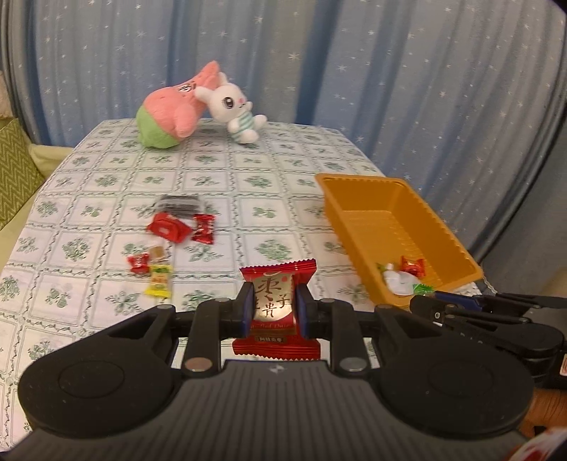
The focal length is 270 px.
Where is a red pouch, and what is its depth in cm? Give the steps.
Location: (167, 227)
Edges: (164, 239), (176, 217)
Apparent size = sqrt((176 - 164)^2 + (239 - 217)^2) = 25 px
Physical size ≈ 3.5 cm
Distance from the camera = focal length * physical size / apparent size = 270 * 3.5 / 25 = 37.8 cm
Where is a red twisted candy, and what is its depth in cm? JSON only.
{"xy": [204, 229], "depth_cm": 37.4}
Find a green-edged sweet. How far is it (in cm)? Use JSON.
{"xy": [422, 289], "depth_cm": 20.9}
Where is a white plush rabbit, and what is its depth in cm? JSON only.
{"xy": [236, 110], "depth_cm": 56.9}
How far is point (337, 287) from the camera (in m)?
0.351
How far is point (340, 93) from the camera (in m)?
0.813
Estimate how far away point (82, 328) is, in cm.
23.0
